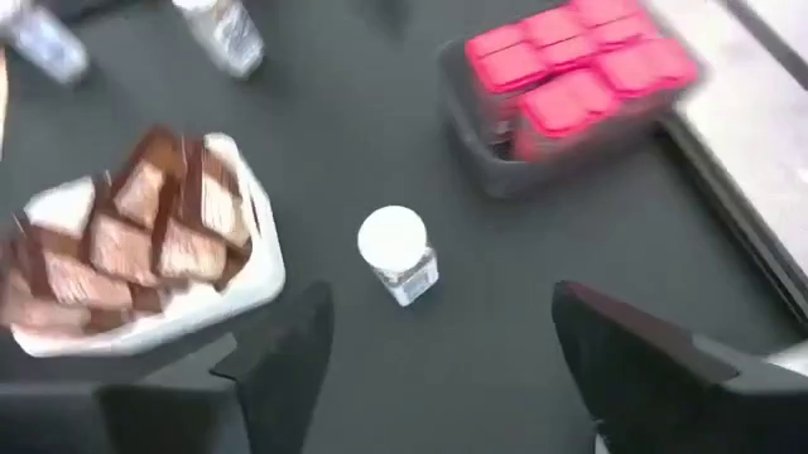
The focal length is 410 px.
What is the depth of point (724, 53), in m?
0.44
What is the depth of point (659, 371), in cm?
6.6
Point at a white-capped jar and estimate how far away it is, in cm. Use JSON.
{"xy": [397, 251], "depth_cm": 27.0}
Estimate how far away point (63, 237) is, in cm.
31.6
